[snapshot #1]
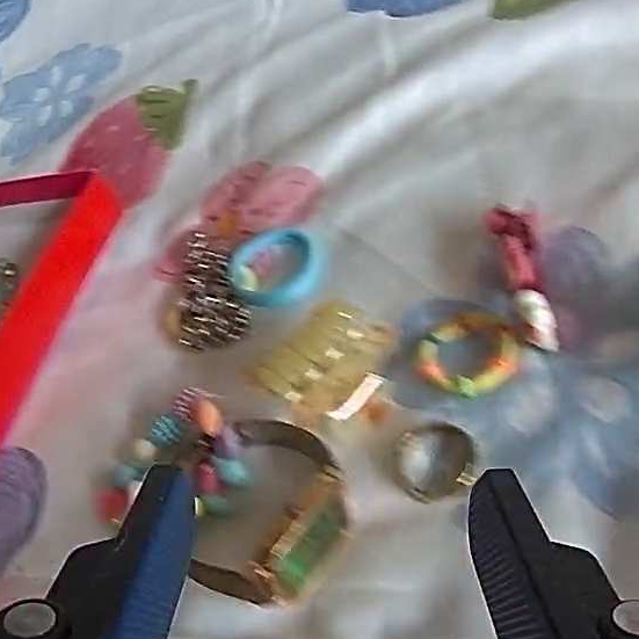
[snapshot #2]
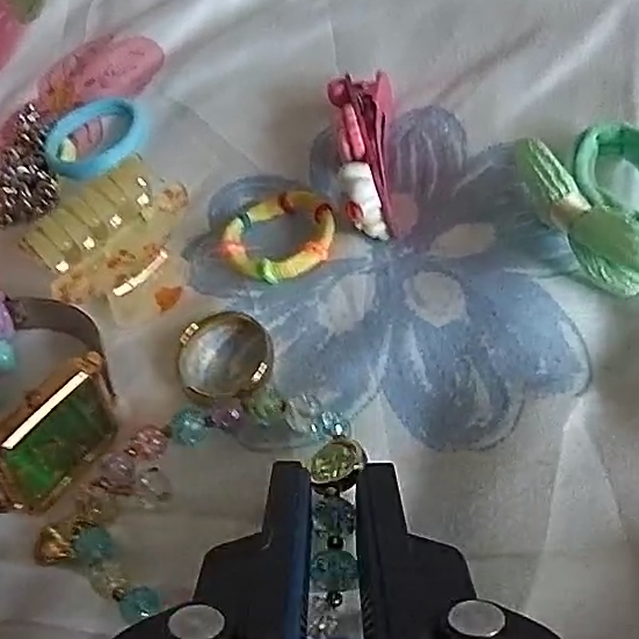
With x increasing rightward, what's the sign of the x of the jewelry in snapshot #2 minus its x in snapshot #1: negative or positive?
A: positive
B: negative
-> B: negative
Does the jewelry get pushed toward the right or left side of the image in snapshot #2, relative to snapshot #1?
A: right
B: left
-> B: left
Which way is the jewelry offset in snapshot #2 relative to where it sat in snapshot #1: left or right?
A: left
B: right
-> A: left
